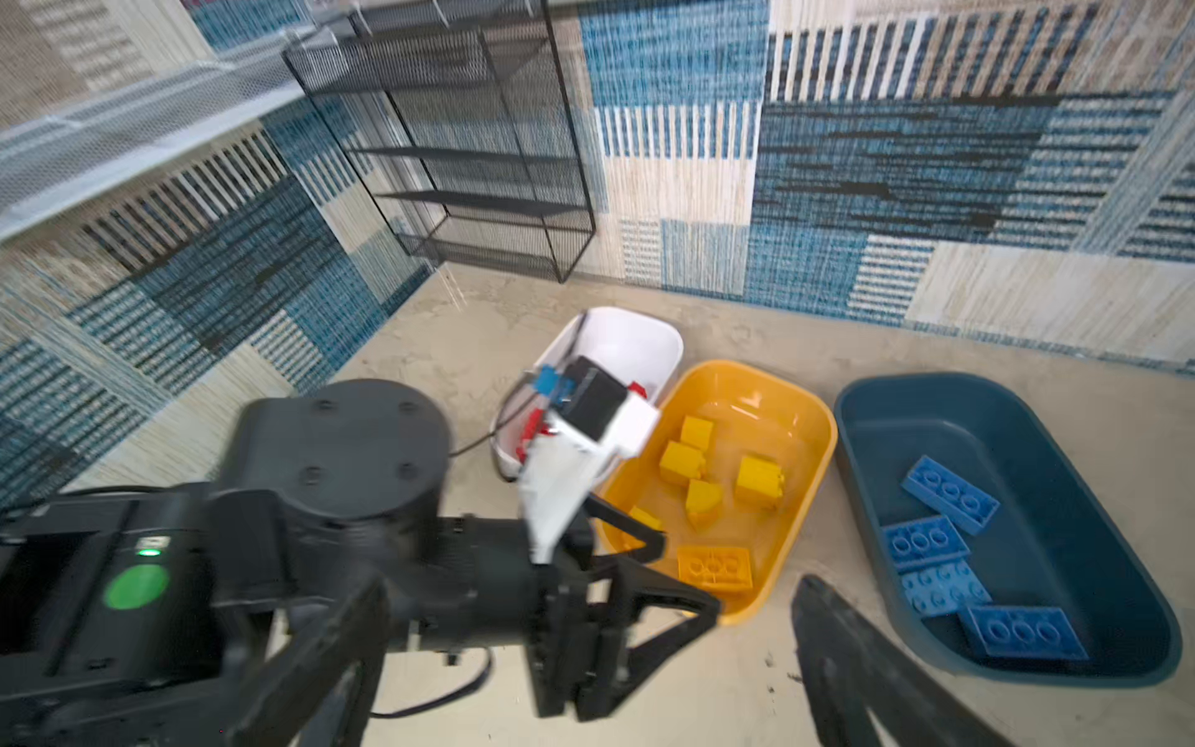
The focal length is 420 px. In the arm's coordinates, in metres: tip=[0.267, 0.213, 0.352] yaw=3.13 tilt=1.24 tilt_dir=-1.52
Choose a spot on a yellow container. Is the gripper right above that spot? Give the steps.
Yellow container: at (826, 443)
Going straight down, the gripper lands: below the image
Offset right in the image ≈ 0.186 m
Offset up in the image ≈ 0.205 m
Image right, in the arm's axes = (cos(yaw), sin(yaw)) = (cos(3.13), sin(3.13)) = (-1.000, 0.012)
Image up, in the arm's axes = (-sin(yaw), cos(yaw)) = (-0.012, -1.000)
Move = offset right * image right + offset up * image up = 0.186 * (-1.000, 0.012) + 0.205 * (-0.012, -1.000) = (-0.188, -0.203) m
Goal = tip + move = (0.267, 0.213) + (-0.188, -0.203) = (0.079, 0.010) m
Distance to move = sqrt((-0.188)^2 + (-0.203)^2) = 0.277 m
Lined up (within 0.02 m)? 0.277 >= 0.02, so no
